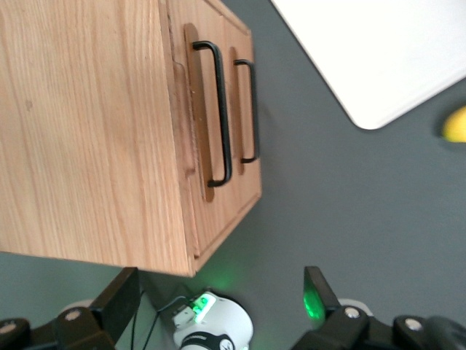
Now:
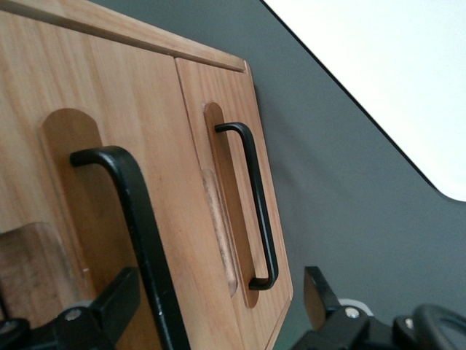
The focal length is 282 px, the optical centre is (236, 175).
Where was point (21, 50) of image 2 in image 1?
out of view
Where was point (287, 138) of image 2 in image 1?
[269, 84]
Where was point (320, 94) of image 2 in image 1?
[293, 57]
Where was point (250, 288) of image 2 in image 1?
[242, 162]
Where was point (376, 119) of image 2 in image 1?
[324, 76]
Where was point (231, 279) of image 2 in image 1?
[233, 149]
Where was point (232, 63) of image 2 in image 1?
[243, 27]
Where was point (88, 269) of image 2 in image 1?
[193, 93]
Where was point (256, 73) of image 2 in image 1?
[254, 38]
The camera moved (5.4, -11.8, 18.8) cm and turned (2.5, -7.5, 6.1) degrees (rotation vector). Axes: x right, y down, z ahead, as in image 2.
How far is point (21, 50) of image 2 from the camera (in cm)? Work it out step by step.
Same point in image 1: out of view, so can't triangulate
Estimated depth ~ 12.0 cm
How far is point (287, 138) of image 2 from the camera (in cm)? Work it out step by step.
Same point in image 1: (269, 84)
Lens distortion: small
Corrected for the turn = (269, 84) rotated by (-2.5, 7.5, -6.1) degrees = (297, 91)
Shift in y = 91 - 138 = -47 px
Pixels from centre = 91 - 175 = -84 px
Depth = (focal length * move down - pixels from centre * move ahead) / shift = (282 * (-11.8) - (-84) * 18.8) / (-47) = (-3327.6 - (-1579.2)) / (-47) = -1748.4 / (-47) = 37.2 cm
